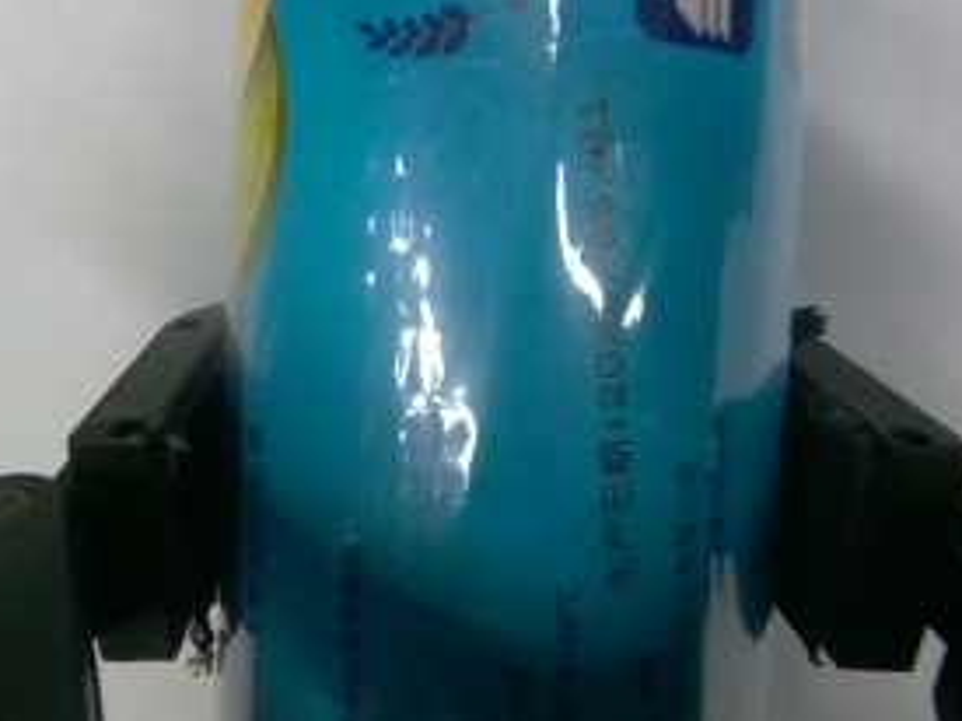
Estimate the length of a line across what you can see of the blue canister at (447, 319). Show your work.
Real span ≈ 4.5 cm
Endpoints: (232, 316), (784, 326)
Span in the image = √((784 - 232)² + (326 - 316)²) = 552 px
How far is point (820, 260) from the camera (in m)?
0.117
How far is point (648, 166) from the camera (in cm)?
5.1
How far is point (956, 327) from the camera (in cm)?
11.6
